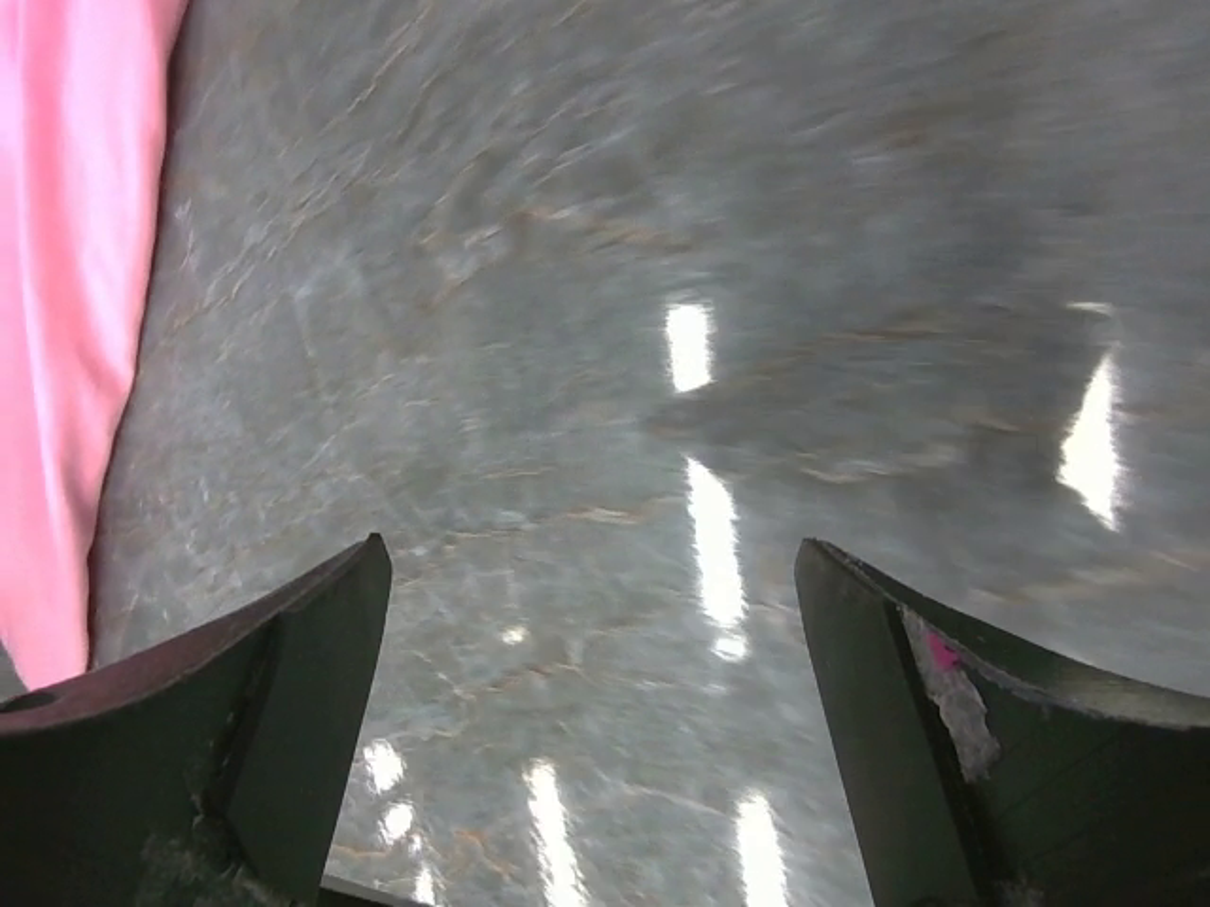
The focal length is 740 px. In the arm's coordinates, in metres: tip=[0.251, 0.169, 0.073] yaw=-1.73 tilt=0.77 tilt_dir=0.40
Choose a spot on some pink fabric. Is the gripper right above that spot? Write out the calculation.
Pink fabric: pixel (86, 61)
Where the gripper would land: (695, 486)
Gap right in the image ≈ -0.209 m
Gap up in the image ≈ 0.128 m
Image right, in the arm's axes = (cos(yaw), sin(yaw)) = (cos(-1.73), sin(-1.73)) = (-0.159, -0.987)
Image up, in the arm's axes = (-sin(yaw), cos(yaw)) = (0.987, -0.159)
Move = gap right * image right + gap up * image up = -0.209 * (-0.159, -0.987) + 0.128 * (0.987, -0.159) = (0.160, 0.186) m
Target = tip + move = (0.251, 0.169) + (0.160, 0.186) = (0.411, 0.355) m
Length of the move = sqrt(0.160^2 + 0.186^2) = 0.245 m
Lined up (within 0.02 m)? 0.245 >= 0.02, so no
